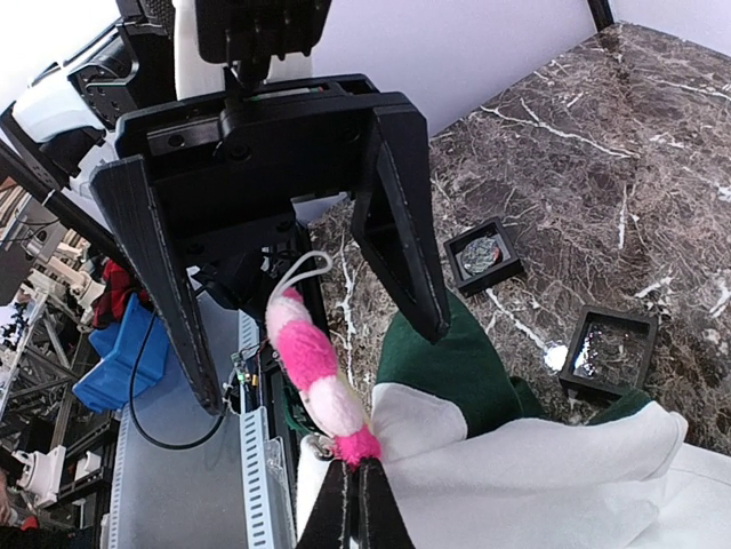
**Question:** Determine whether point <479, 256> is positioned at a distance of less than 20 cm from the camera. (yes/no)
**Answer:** no

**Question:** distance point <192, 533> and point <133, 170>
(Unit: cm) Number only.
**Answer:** 49.1

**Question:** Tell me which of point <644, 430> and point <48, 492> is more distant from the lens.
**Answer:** point <48, 492>

